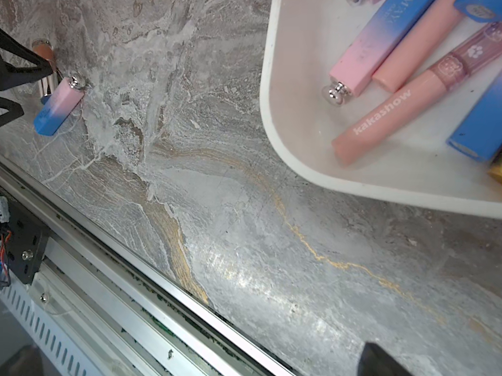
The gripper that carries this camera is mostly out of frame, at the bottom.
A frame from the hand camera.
Does the gloss tube at <498, 37> appear on the left or right relative to the tool tip? Tell me briefly.
Answer: Right.
In this camera frame, is the gloss tube at <498, 37> above or below where the gripper is pointing, i.e. should it move up or down? Tell me briefly.
Answer: Up in the wrist-cam view.
What forward advance puts the fingertips level with the gloss tube at <498, 37>? Roughly is fine. Tell me briefly.
Answer: 121 millimeters in the pointing direction.
